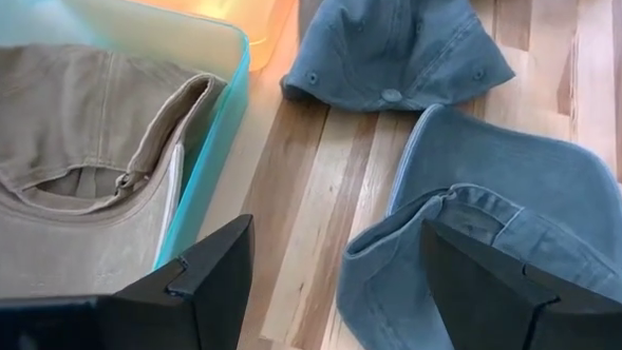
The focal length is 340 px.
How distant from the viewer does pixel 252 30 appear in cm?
33.9

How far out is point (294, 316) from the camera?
0.821ft

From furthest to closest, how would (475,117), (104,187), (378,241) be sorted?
(475,117), (104,187), (378,241)

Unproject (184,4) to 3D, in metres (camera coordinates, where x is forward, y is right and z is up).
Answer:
(0.345, -0.127, 0.171)

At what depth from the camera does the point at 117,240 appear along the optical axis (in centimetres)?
23.4

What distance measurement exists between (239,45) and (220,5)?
0.12m

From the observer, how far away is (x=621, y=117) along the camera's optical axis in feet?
1.06

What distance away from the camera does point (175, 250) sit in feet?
0.71

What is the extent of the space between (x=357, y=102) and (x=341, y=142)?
0.125 feet

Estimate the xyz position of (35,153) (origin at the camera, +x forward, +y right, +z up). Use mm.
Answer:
(245, -195, 15)

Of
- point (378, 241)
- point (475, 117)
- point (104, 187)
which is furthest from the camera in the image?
point (475, 117)

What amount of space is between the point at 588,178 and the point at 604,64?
18.2cm

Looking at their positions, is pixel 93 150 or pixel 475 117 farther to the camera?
pixel 475 117

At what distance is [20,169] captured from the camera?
0.761 ft

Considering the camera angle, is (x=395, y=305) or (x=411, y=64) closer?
(x=395, y=305)

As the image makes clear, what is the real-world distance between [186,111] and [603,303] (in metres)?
0.23

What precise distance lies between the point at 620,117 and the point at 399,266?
278 mm

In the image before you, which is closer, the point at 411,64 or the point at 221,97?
the point at 221,97

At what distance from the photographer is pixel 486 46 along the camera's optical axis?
0.27 metres

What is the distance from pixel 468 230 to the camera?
268 mm

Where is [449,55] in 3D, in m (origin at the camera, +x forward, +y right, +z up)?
(0.275, 0.113, 0.098)

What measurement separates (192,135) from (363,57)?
149 mm

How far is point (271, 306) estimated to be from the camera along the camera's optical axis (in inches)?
9.94
